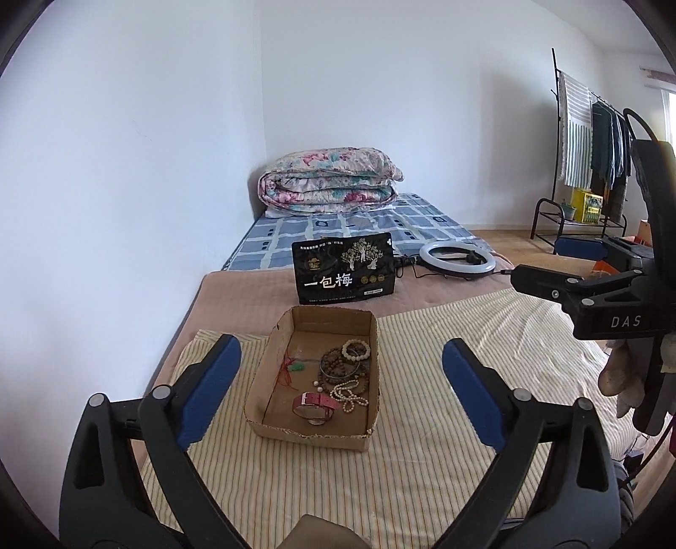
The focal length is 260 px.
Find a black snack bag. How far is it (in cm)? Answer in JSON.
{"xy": [344, 266], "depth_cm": 60.4}
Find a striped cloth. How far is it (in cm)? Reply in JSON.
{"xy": [423, 443], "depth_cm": 29.3}
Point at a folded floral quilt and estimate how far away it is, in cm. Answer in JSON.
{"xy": [329, 177], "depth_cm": 125.7}
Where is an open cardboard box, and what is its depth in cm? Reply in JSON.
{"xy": [270, 367], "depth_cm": 39.3}
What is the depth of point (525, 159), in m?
1.687
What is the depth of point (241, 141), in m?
1.057
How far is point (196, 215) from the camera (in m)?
0.668
